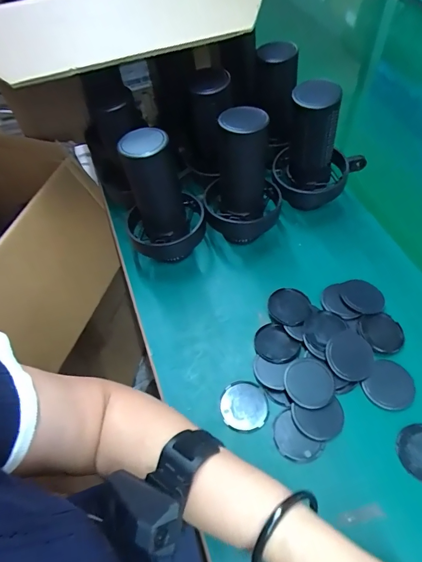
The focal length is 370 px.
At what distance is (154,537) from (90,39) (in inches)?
29.21

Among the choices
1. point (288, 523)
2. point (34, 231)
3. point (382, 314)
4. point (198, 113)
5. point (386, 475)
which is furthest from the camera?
point (34, 231)

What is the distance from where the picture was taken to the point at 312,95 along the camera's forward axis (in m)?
0.400

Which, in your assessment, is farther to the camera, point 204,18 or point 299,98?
point 204,18

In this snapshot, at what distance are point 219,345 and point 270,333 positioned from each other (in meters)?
0.061

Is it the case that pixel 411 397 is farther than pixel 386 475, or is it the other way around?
pixel 411 397

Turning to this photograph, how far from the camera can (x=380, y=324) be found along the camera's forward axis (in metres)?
0.409

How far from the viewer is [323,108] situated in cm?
39.7

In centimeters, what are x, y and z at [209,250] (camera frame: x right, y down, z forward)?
(-0.2, -4.1, 50.0)

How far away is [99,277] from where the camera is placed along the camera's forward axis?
24.19 inches

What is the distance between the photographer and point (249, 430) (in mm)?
366

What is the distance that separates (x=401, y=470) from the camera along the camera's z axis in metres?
0.339

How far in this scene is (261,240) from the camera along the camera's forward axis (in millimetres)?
501

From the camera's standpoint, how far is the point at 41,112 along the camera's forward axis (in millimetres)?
582

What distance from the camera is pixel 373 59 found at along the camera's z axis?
1142 millimetres

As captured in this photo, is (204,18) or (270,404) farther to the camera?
(204,18)

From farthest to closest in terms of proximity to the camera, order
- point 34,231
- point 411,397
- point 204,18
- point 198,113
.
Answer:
point 204,18, point 34,231, point 198,113, point 411,397

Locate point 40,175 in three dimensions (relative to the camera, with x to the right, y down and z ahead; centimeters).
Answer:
(-31.3, -19.5, 67.3)

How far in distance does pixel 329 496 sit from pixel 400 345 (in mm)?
173

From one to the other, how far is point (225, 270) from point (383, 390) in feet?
0.757

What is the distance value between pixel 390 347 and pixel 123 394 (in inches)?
11.15

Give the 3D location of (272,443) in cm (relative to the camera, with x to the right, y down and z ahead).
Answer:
(6.0, 15.8, 35.7)

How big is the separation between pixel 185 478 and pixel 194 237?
261 millimetres
